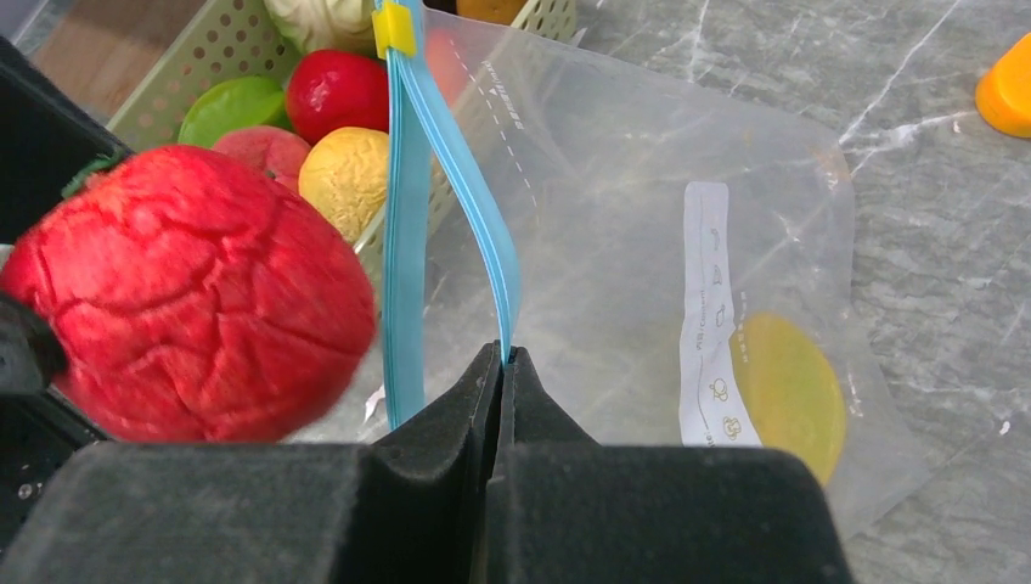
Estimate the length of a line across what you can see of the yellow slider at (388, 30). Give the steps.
True size ≈ 1.1 cm
Edge pixels: (375, 32), (413, 27)
Size in pixels = √((413 − 375)² + (32 − 27)²) = 38 px
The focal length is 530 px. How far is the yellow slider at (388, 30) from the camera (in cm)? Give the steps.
Distance = focal length × true size / size in pixels = 530 × 1.1 / 38 = 15.3 cm
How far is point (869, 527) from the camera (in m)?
0.290
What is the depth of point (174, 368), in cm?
9.3
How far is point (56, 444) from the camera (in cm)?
37.9
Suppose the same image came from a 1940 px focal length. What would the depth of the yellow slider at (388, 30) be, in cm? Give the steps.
Distance = focal length × true size / size in pixels = 1940 × 1.1 / 38 = 56.2 cm
